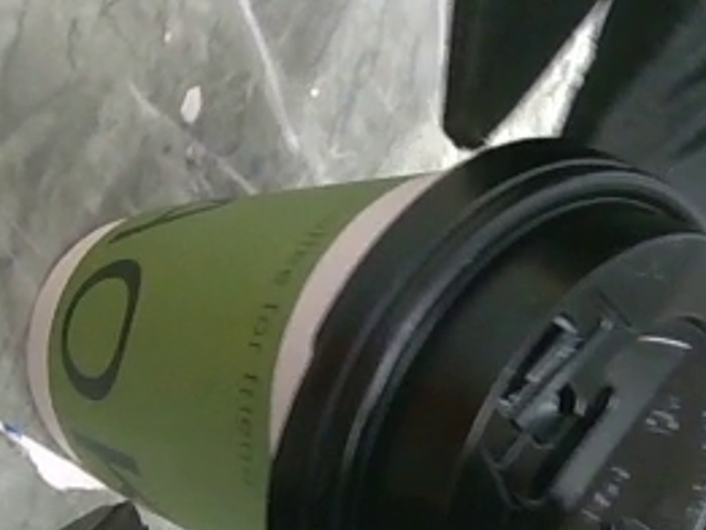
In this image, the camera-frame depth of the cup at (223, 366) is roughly 0.162 metres.
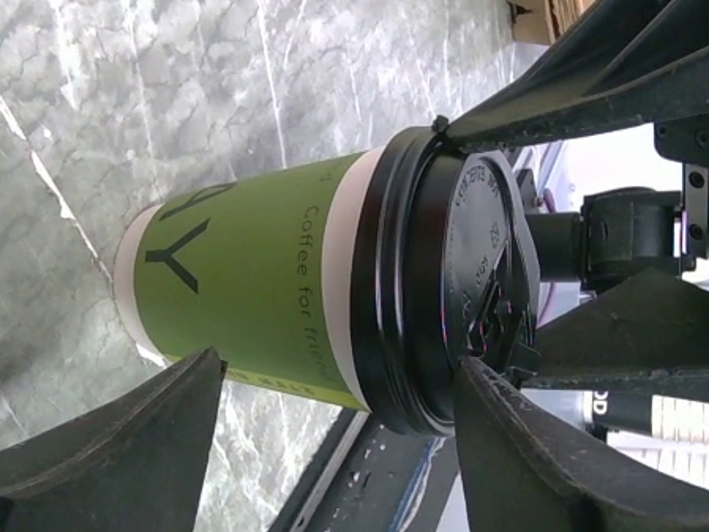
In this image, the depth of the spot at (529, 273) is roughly 0.203 metres.
